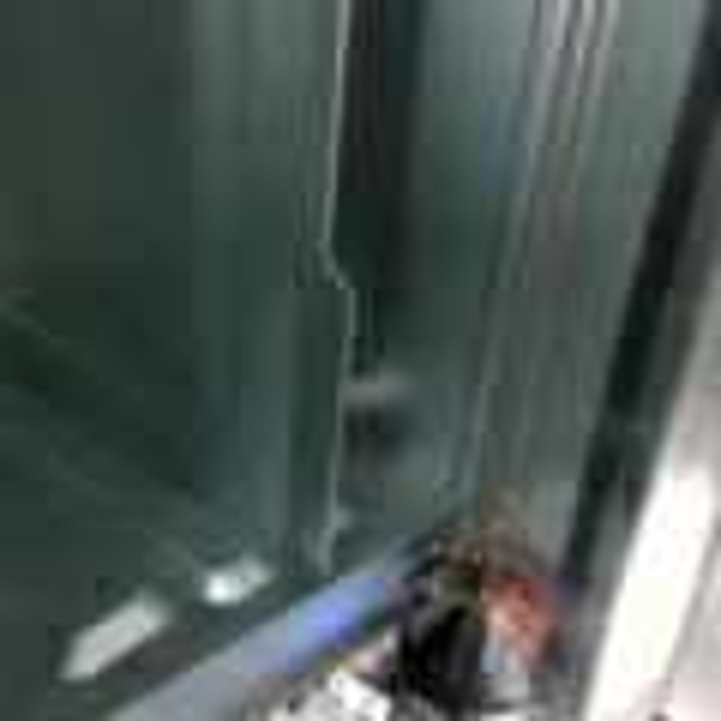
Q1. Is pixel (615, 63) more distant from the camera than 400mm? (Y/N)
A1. N

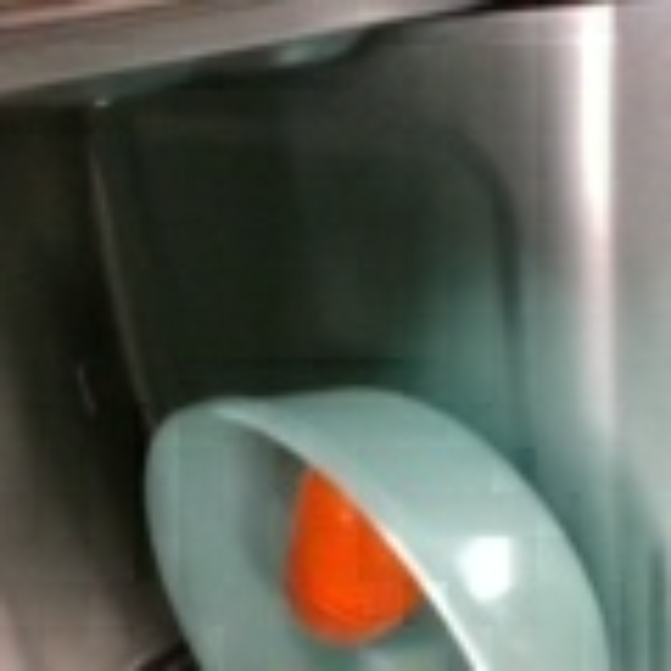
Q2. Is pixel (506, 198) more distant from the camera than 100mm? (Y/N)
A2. Y

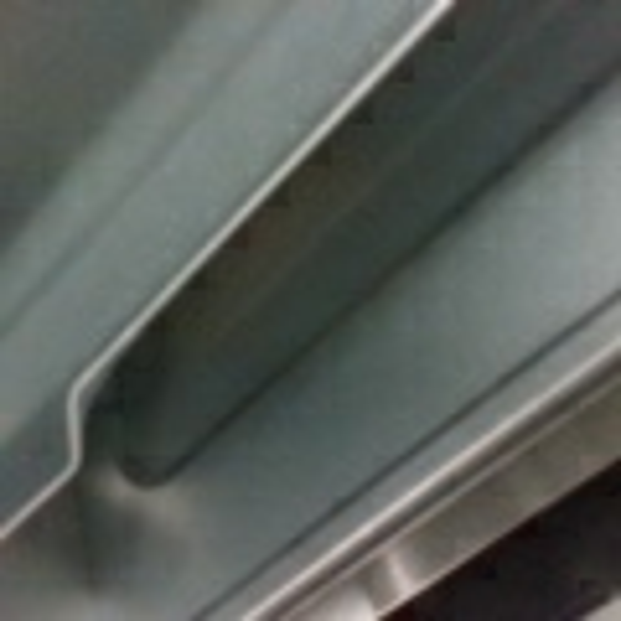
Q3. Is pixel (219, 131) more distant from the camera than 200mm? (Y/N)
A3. N

